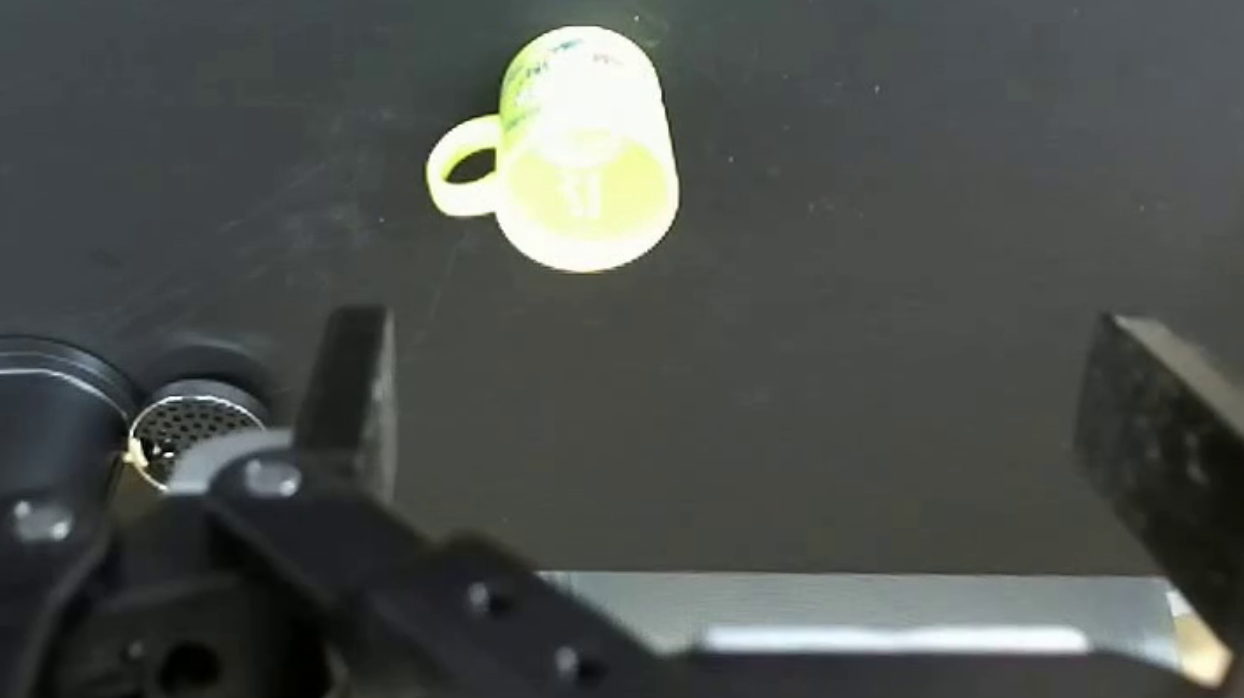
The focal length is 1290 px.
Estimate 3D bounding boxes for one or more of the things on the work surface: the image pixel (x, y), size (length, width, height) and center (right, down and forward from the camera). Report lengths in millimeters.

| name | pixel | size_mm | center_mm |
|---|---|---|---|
| yellow mug | [585, 178] | [114, 89, 102] | [-34, -103, 637] |

